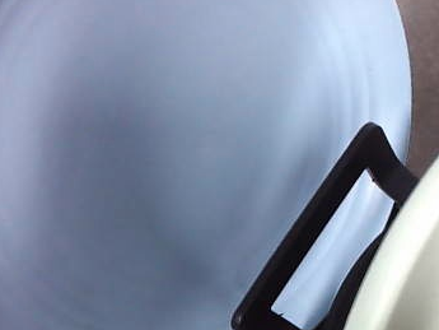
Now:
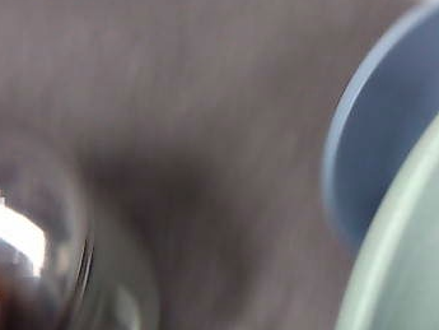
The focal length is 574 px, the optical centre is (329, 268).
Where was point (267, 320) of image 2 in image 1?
out of view
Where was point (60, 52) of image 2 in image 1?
out of view
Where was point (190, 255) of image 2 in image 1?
out of view
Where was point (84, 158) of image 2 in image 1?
out of view
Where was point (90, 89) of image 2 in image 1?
out of view
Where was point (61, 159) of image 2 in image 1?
out of view
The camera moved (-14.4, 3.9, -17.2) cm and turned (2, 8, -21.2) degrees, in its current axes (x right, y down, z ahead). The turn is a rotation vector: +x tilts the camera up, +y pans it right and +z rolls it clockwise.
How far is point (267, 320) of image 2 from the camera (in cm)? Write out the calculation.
In image 1: out of view, so can't triangulate
Depth by eye ≈ 45.2 cm
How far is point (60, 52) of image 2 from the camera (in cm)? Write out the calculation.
In image 1: out of view, so can't triangulate
Depth by eye ≈ 58.4 cm
